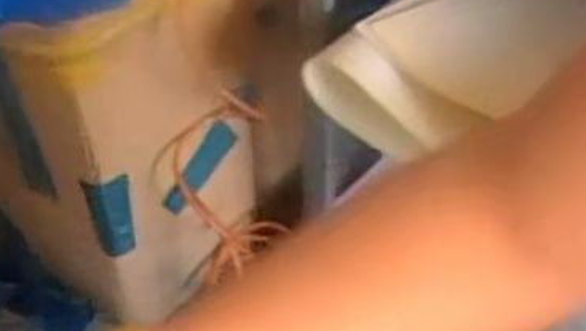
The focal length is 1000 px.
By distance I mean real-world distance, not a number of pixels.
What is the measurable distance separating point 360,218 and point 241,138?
3.237 ft

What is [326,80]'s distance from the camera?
1.05 m

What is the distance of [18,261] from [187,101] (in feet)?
1.54

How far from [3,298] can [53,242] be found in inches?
5.92

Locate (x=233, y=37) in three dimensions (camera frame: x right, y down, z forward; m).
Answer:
(-0.075, -0.160, 1.255)

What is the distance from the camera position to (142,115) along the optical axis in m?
1.24

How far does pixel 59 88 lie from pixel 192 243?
36.6cm

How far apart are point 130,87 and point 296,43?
0.24 meters

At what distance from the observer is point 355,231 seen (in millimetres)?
398

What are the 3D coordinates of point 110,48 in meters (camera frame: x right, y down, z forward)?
(-0.210, -0.135, 1.145)

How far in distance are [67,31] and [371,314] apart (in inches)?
30.89

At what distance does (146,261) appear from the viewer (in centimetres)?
141.6

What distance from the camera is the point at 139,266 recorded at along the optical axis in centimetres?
141.5

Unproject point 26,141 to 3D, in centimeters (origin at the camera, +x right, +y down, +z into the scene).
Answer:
(-32.8, -3.0, 120.9)

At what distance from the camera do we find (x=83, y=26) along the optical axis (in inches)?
43.58

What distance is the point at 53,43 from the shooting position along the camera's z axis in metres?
1.10

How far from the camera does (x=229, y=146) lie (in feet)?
4.48

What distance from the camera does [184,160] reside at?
132.8 centimetres
